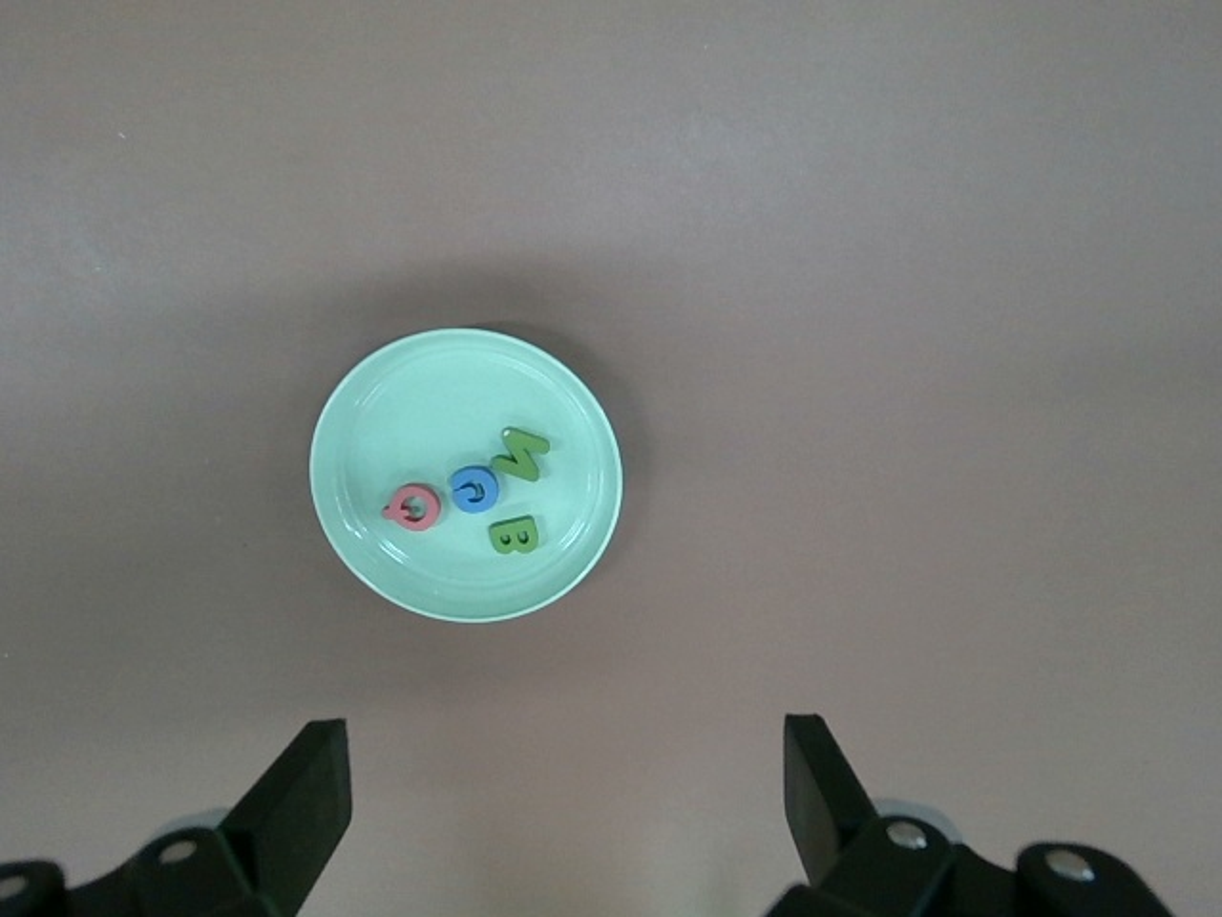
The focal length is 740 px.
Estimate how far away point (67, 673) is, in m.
0.536
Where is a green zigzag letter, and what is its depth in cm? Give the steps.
Pixel: (522, 455)
Opposite edges: (513, 475), (529, 432)
Size in the image = √((529 − 513)² + (475 − 432)²) = 46 px
Real size ≈ 3.1 cm
Depth = focal length × real size ÷ size in the image = 740 × 3.1 ÷ 46 = 49.9 cm
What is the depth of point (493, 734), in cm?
55.6
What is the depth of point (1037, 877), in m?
0.094
